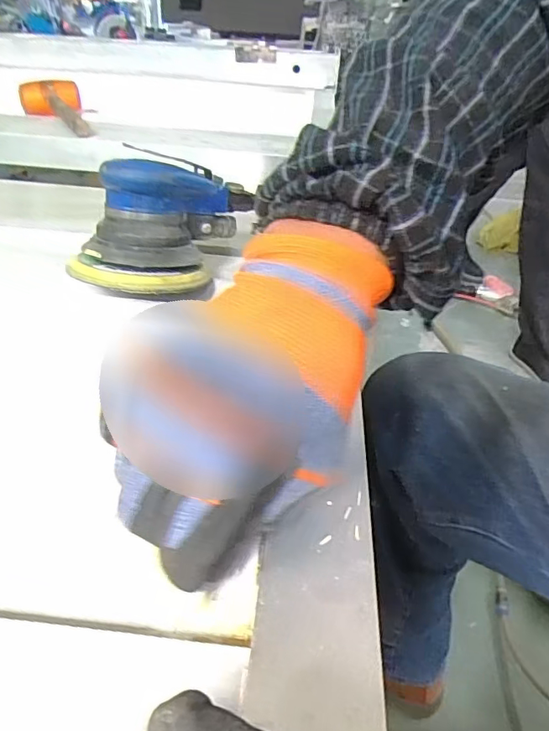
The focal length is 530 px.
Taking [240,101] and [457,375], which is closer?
[457,375]

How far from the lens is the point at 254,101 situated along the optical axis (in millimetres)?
1334

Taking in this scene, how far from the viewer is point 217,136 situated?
2.941 feet

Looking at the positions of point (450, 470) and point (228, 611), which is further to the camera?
point (450, 470)

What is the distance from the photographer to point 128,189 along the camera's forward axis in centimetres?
40.7

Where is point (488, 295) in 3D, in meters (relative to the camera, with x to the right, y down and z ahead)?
(0.693, -0.227, 1.708)

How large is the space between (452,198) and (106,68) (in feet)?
6.292

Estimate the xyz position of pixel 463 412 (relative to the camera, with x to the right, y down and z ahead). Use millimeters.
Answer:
(159, 40, 442)

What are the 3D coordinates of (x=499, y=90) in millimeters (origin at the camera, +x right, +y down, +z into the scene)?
(110, -135, 257)

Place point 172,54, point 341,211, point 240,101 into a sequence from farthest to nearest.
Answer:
point 172,54, point 240,101, point 341,211

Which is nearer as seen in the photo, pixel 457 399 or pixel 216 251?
pixel 457 399

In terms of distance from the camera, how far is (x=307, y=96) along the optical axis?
53.15 inches

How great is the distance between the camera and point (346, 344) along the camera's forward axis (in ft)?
0.702

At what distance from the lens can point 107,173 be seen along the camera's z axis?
40.6cm

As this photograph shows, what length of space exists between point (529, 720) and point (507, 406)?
0.578 m

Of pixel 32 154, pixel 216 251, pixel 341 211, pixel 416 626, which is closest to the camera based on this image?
pixel 341 211

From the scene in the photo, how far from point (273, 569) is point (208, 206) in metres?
0.320

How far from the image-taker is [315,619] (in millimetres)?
213

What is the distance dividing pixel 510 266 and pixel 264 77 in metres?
1.160

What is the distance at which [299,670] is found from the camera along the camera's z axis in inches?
7.80

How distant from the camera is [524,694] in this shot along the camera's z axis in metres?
0.761

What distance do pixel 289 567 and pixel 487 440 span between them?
261 millimetres

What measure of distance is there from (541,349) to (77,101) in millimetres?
1193
